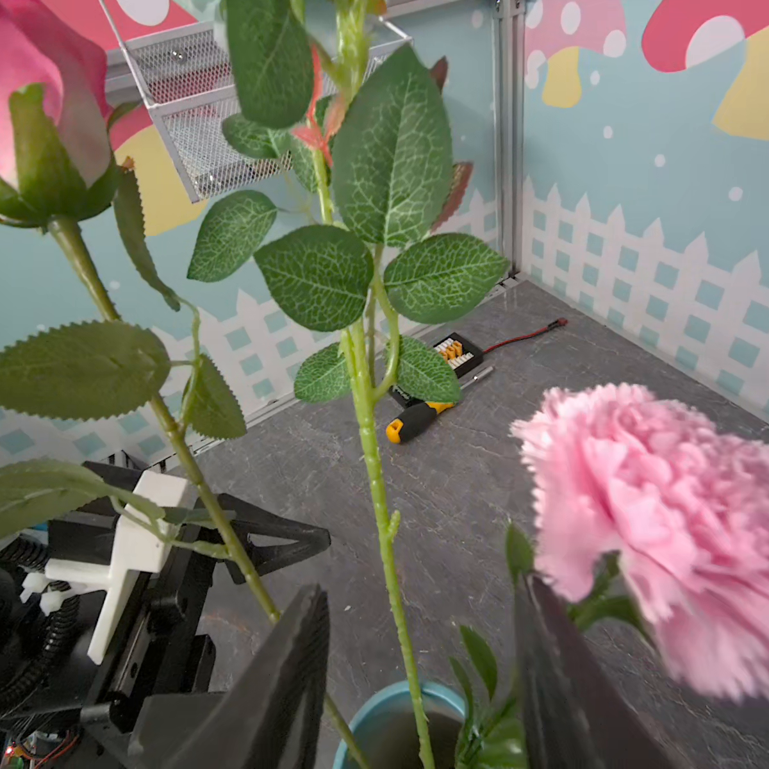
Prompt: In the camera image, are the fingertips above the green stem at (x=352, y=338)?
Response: No.

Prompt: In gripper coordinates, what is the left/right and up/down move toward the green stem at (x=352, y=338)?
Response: 0.9 inches left and 1.3 inches up.

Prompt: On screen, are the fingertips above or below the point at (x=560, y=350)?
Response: Below.

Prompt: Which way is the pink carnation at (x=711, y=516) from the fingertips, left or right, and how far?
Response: 2.2 inches right.

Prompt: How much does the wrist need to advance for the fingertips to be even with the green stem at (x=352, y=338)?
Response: About 2.9 inches.

